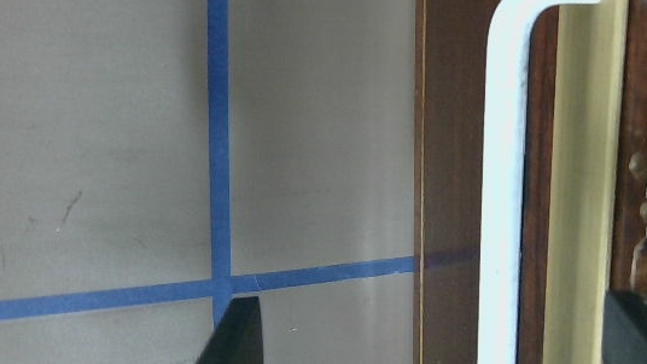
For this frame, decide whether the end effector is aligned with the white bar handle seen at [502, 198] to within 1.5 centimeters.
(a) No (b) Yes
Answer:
(a)
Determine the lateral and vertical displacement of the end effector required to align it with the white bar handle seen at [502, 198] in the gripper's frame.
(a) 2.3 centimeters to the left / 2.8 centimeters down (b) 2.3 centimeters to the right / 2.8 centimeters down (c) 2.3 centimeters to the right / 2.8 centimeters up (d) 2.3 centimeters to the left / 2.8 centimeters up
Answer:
(c)
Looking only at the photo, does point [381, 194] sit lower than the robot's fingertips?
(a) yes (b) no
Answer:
(b)
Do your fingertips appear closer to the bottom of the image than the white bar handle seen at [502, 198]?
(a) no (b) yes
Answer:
(b)
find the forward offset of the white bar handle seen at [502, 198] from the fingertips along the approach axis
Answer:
1.3 centimeters
